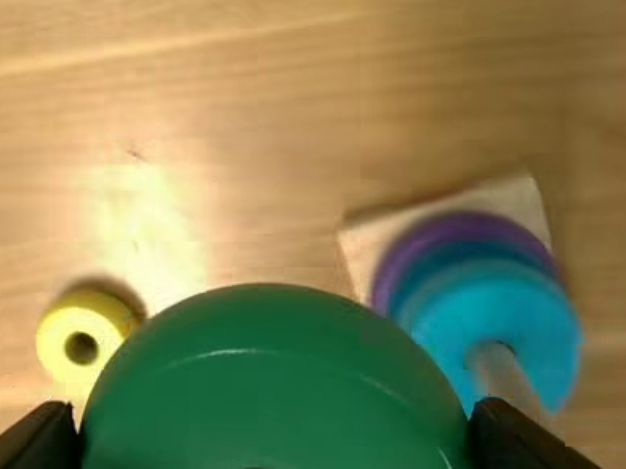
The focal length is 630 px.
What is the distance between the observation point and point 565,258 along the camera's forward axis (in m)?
0.292

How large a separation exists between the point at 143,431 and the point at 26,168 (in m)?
0.240

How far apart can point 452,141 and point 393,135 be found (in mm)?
26

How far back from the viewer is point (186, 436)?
3.17 inches

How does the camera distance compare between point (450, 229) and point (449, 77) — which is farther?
point (449, 77)

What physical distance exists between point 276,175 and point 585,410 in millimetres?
187

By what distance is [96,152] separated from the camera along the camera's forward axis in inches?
11.06

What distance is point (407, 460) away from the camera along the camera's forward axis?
80 mm

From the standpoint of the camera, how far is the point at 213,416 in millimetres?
80

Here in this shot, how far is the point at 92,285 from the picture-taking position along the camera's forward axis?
0.300m

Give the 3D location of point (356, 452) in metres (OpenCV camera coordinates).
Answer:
(0.005, 0.027, 0.080)

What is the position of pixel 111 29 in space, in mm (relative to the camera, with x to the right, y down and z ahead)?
(-88, -90, 265)

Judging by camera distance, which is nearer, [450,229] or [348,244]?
[450,229]

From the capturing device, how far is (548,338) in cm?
21.8

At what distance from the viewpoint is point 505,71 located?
0.881 ft

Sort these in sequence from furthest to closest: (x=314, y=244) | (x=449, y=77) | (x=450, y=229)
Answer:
(x=314, y=244)
(x=449, y=77)
(x=450, y=229)

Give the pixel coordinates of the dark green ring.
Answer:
(274, 392)

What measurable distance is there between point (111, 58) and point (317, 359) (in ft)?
0.759
